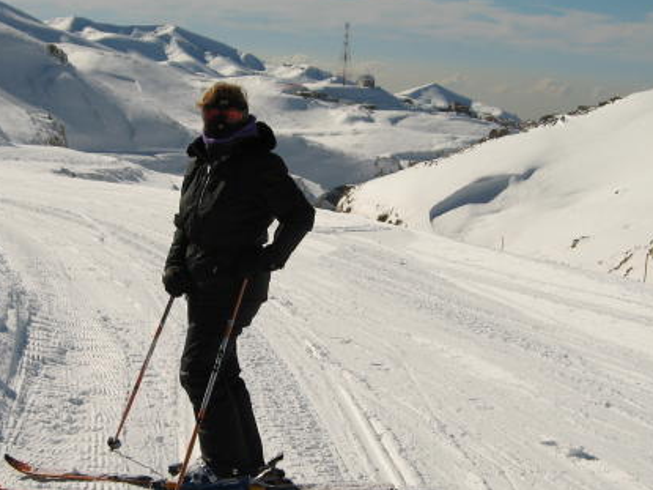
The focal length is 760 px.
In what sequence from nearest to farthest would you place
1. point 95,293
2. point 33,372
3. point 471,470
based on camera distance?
point 471,470
point 33,372
point 95,293

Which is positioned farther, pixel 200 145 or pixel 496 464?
pixel 496 464

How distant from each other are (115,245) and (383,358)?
592 centimetres

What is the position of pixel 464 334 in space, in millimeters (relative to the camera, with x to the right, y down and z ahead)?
(1394, 909, 7722)

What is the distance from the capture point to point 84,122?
6298 cm

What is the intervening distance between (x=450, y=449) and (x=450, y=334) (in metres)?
3.01

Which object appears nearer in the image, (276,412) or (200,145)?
(200,145)

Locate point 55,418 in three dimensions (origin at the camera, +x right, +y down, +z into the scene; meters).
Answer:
(-1.70, 1.09, 4.67)

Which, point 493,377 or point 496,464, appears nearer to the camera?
point 496,464

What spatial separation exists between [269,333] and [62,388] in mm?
2421

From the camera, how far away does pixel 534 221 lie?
1852 centimetres

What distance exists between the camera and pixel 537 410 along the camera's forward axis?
18.4ft

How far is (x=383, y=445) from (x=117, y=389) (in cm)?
193

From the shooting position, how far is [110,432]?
458 cm

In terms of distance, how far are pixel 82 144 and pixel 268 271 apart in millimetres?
59476

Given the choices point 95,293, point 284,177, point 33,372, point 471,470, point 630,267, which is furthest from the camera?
point 630,267

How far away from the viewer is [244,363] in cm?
620

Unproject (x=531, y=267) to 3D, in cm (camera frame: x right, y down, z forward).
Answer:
(304, 34, 1148)

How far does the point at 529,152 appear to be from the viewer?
2236cm

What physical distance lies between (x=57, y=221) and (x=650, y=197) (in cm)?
1234

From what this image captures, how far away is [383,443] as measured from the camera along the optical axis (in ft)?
15.7

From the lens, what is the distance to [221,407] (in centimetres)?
389

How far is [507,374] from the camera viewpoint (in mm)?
6494
